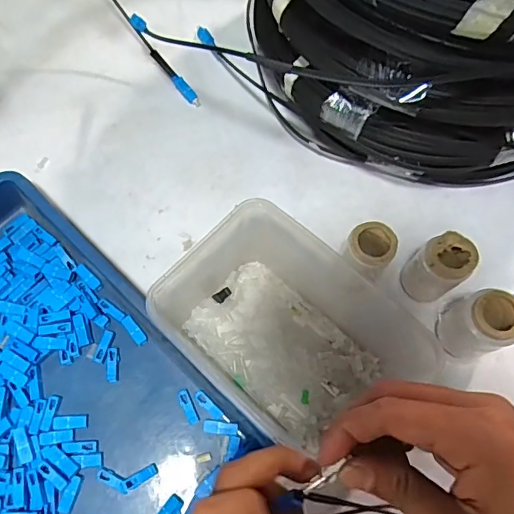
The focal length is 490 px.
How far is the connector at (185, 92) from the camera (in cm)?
47.1
